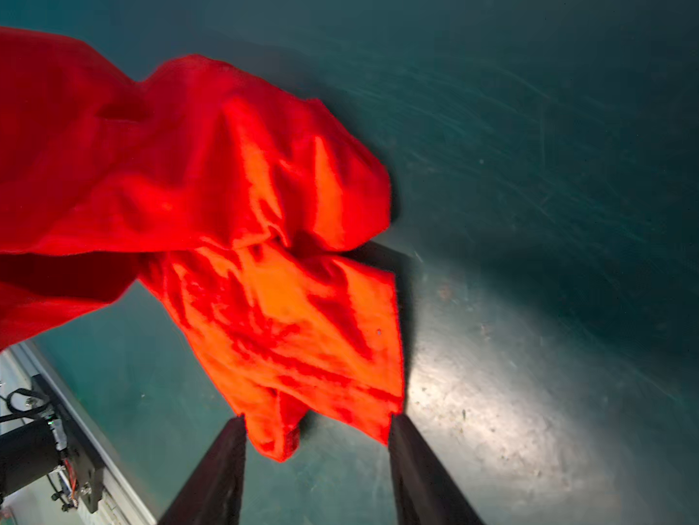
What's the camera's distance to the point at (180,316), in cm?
19.1
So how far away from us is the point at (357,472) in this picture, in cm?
18.0
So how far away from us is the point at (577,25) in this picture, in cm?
11.8
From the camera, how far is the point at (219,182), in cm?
13.0
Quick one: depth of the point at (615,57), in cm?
11.5
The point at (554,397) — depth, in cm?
13.4
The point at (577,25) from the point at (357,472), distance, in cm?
20.5
